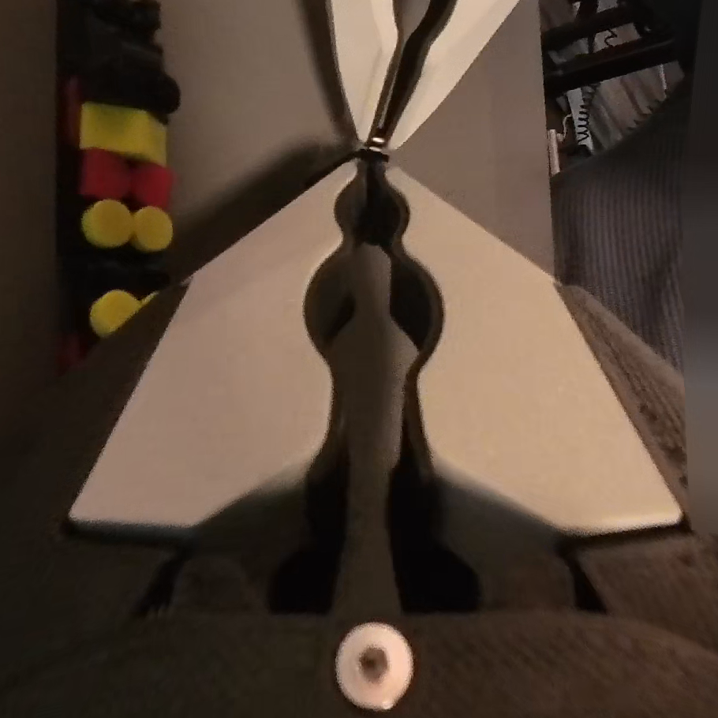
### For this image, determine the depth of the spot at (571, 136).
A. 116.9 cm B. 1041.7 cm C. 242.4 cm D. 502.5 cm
C. 242.4 cm

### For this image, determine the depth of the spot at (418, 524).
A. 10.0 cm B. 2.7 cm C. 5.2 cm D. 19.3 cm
D. 19.3 cm

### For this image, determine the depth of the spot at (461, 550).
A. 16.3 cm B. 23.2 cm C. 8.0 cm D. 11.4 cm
C. 8.0 cm

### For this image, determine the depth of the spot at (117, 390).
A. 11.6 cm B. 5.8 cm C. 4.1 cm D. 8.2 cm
D. 8.2 cm

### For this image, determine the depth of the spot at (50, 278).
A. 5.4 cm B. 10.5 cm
B. 10.5 cm

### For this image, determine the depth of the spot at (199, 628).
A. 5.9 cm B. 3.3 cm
A. 5.9 cm

